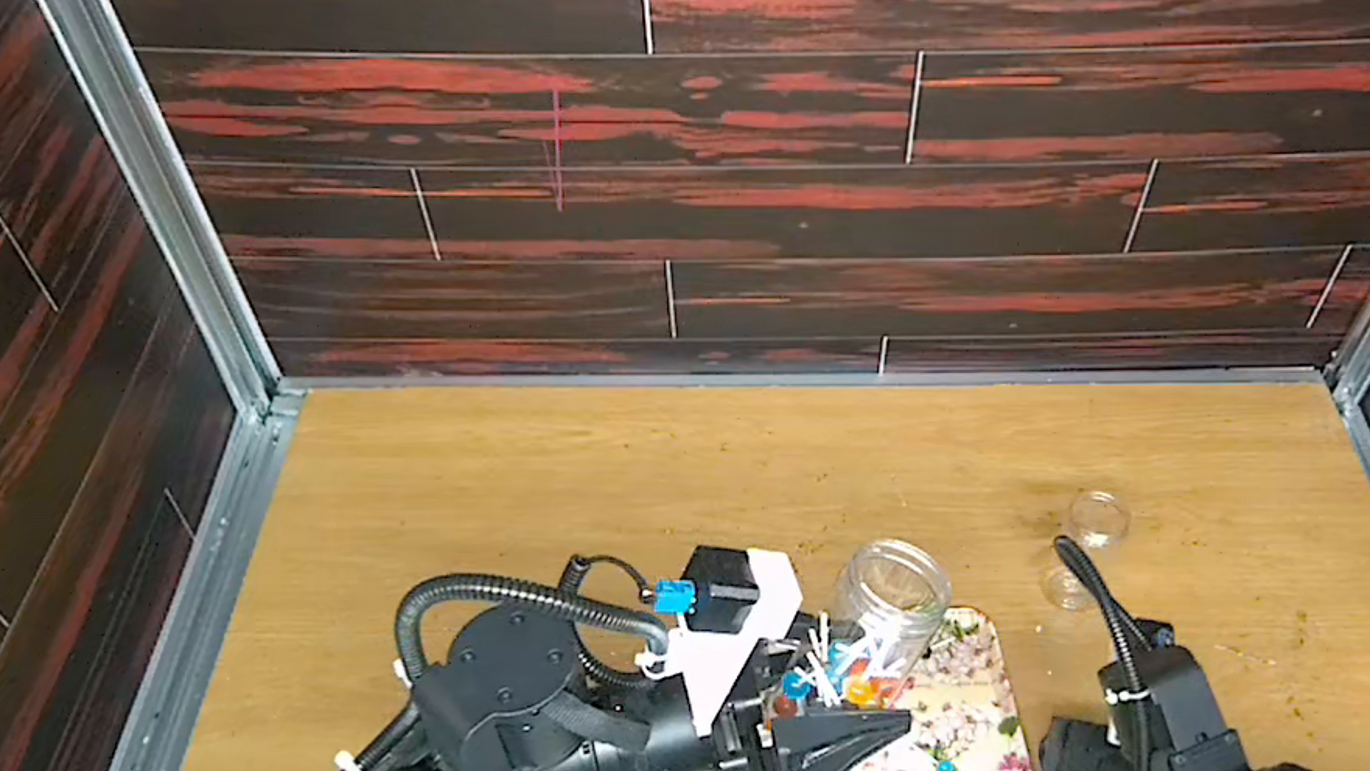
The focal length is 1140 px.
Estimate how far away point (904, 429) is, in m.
1.181
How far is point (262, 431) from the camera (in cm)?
122.0
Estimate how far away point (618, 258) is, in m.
1.115
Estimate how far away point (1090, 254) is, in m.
1.108
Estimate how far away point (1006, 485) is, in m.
1.132
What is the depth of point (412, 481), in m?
1.153
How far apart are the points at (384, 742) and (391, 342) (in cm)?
75.2
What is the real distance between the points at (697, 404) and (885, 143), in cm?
34.4
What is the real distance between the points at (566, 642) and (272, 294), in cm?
83.8
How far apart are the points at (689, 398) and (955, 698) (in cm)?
42.6
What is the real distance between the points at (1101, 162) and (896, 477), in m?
0.349
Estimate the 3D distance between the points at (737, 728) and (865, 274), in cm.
68.3
